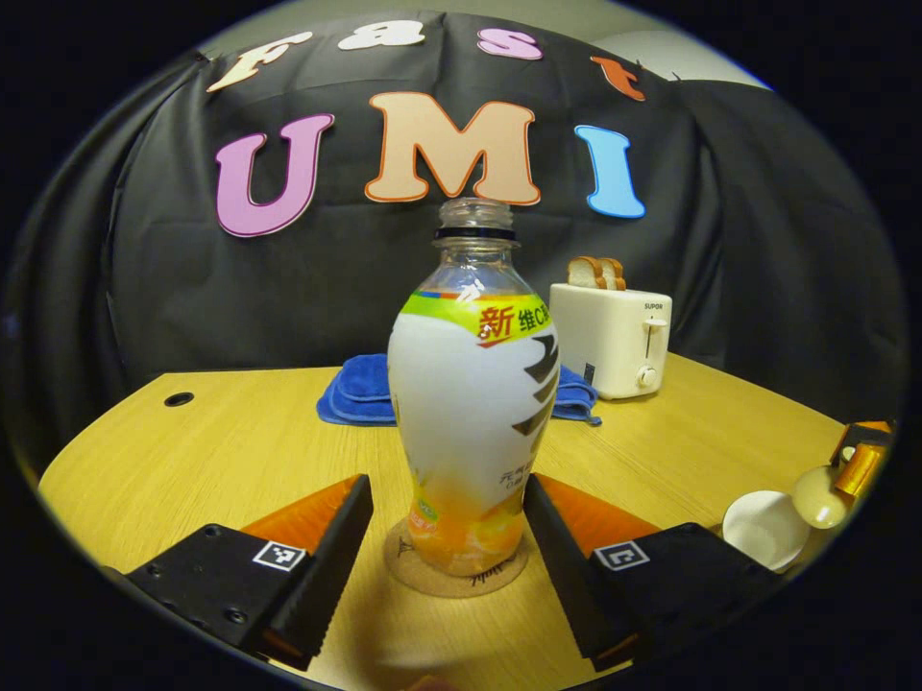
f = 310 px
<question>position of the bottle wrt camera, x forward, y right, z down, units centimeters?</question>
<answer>(8.6, 0.7, 0.3)</answer>
